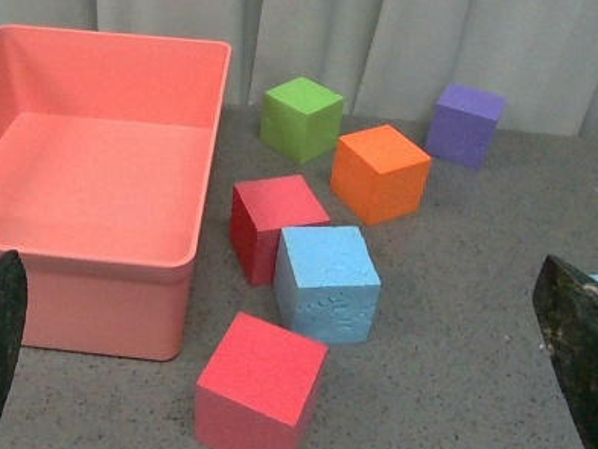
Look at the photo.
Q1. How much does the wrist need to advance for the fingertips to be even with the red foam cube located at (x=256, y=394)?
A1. It's 0.145 m.

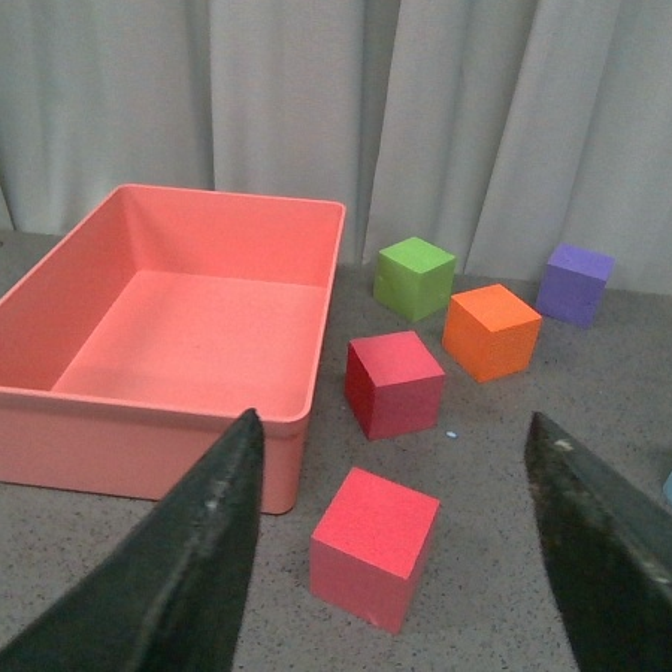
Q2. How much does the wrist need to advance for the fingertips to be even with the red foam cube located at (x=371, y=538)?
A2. It's 0.152 m.

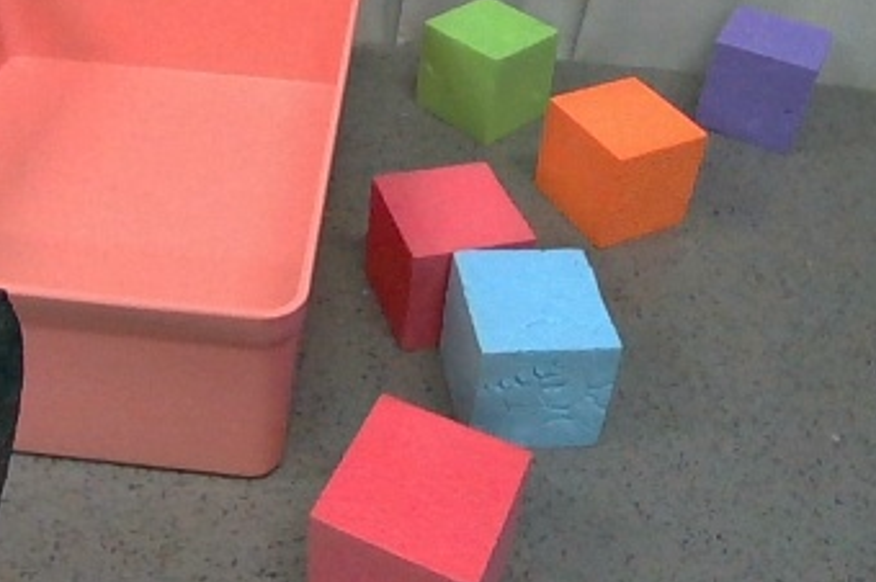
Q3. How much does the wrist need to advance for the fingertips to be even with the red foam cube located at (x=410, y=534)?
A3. It's 0.145 m.

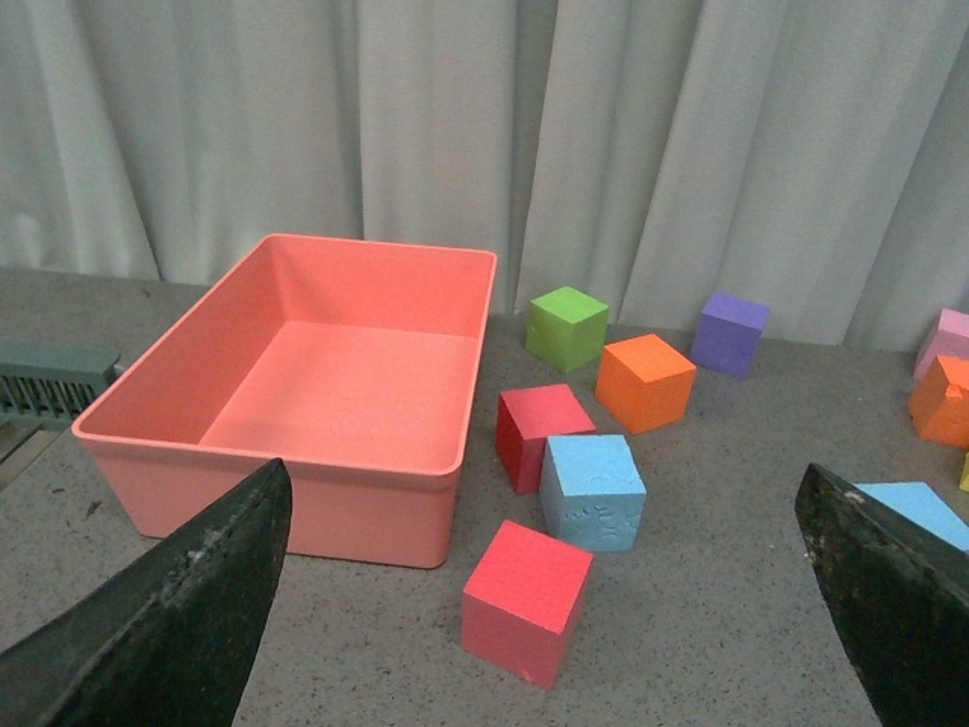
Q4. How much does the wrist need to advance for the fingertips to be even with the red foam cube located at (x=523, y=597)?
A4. It's 0.148 m.

